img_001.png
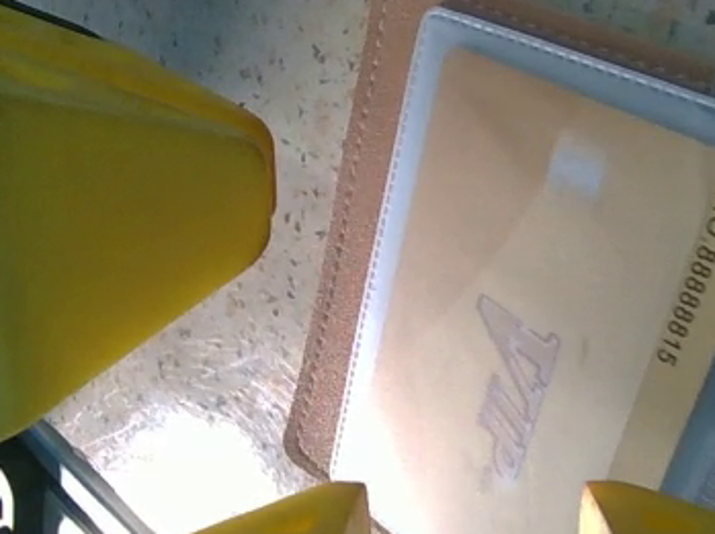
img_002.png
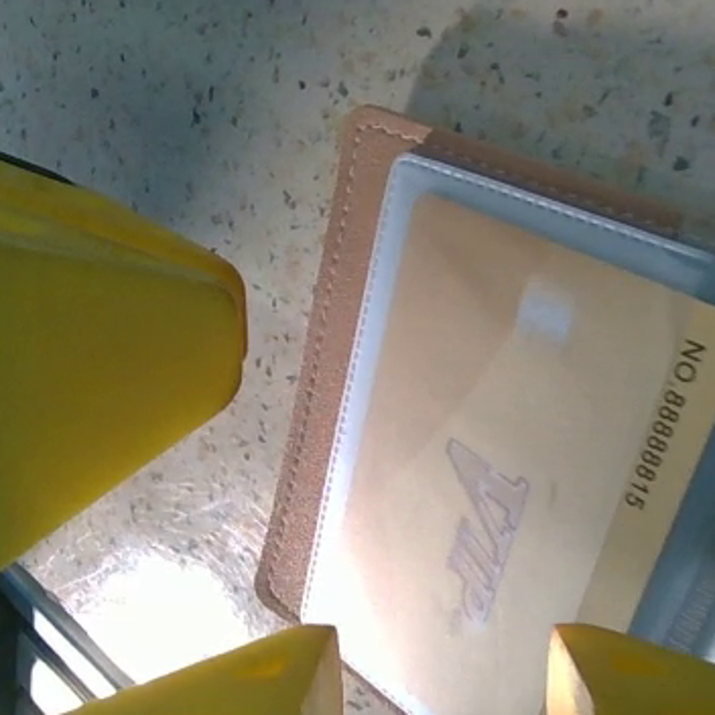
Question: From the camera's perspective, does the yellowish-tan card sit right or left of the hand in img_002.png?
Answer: Right

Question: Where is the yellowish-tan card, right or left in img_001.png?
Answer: Right

